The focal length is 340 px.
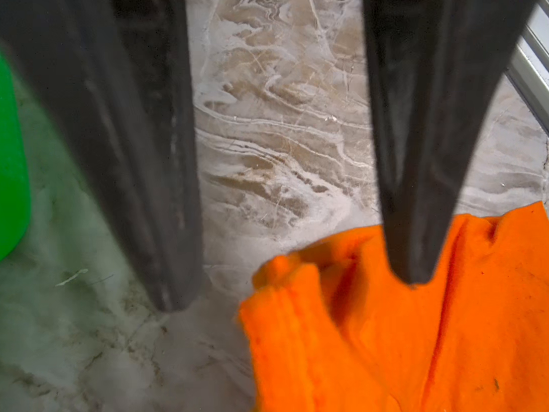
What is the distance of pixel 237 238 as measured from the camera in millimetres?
200

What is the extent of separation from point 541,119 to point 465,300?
14.3 centimetres

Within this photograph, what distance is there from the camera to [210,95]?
23.4 cm

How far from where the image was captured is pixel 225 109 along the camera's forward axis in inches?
9.03

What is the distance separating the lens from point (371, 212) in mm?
199

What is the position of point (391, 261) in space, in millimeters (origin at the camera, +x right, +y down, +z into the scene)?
(26, 11, 71)

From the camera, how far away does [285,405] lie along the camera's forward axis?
66 millimetres

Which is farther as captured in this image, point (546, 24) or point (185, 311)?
point (546, 24)

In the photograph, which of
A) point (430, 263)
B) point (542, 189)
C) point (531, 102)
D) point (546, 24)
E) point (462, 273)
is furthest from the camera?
point (546, 24)

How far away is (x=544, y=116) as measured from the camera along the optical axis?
0.710 feet

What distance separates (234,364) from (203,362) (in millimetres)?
16

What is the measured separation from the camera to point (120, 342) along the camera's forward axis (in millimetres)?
186

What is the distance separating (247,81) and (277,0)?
0.230ft

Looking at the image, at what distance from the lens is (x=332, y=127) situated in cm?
22.0

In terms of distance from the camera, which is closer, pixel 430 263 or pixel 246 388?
pixel 430 263

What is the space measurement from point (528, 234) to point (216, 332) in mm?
186

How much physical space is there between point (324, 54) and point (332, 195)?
100mm

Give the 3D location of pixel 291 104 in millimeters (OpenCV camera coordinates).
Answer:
(13, -62, 228)

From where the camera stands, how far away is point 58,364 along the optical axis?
0.185 metres

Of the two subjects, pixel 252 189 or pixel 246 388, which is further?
pixel 252 189

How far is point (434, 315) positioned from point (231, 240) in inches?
4.66

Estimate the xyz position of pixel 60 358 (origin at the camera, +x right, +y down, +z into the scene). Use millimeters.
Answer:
(-109, 74, 186)

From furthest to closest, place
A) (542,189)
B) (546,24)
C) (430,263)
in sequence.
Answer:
(546,24) > (542,189) > (430,263)
